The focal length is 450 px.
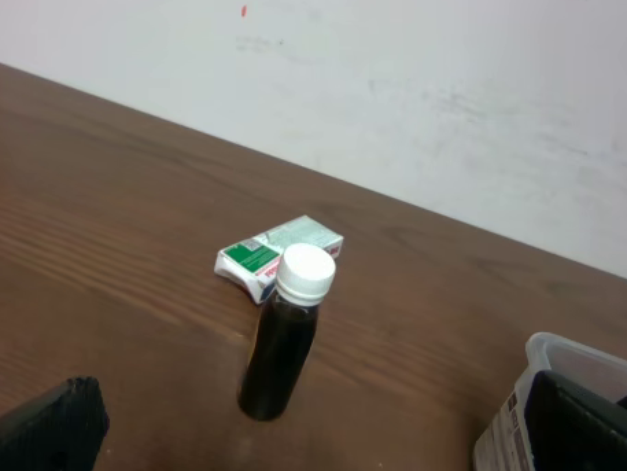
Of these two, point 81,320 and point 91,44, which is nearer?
point 81,320

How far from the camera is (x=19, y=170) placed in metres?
0.424

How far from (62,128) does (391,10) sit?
408 mm

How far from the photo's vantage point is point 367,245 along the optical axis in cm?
49.7

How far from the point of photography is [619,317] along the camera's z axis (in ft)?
1.717

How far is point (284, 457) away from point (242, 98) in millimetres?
464

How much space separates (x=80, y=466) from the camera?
0.278 feet

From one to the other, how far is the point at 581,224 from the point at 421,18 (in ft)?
1.111

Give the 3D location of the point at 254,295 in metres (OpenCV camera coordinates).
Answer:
(-0.047, 0.048, 0.351)

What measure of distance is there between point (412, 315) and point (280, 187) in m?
0.233

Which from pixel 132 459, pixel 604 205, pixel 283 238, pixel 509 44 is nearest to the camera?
pixel 132 459

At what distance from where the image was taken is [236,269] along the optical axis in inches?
13.86

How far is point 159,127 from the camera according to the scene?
1.968ft

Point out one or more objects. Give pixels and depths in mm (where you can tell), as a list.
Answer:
- dark bottle (280, 339): 242 mm
- green-and-white carton (273, 254)

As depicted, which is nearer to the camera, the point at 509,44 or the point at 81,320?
the point at 81,320

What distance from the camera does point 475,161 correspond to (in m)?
0.578

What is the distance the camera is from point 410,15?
0.512 metres

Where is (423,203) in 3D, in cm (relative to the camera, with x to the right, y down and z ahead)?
(15.1, -4.3, 61.9)
